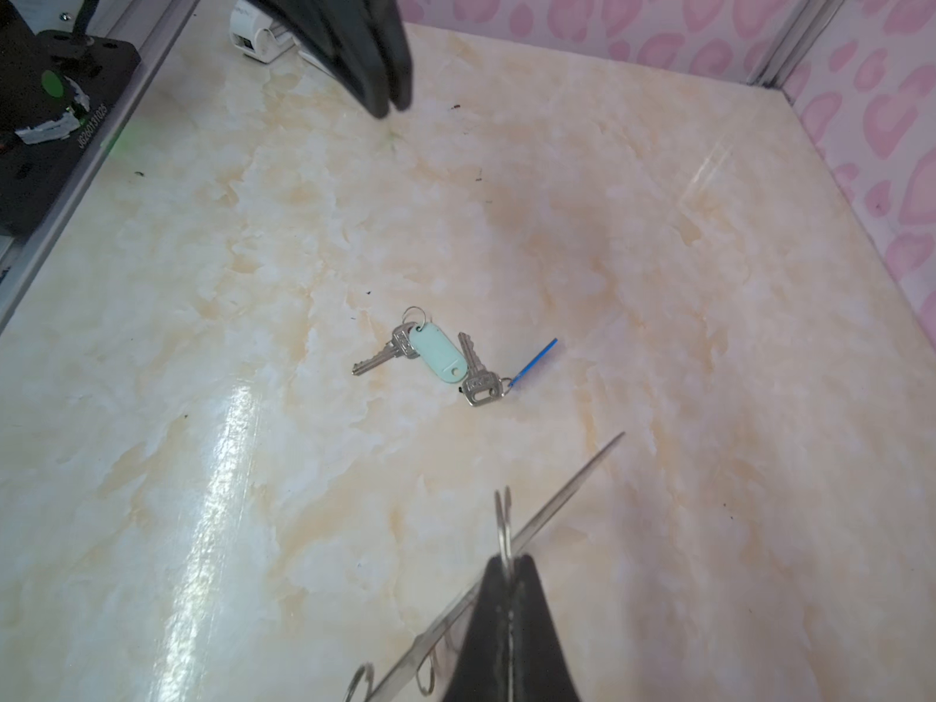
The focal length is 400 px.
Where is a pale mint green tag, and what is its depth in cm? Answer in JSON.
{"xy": [430, 341], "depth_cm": 27.5}
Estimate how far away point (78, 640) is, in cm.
18.0
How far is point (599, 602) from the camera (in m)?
0.224
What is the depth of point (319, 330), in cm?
26.7
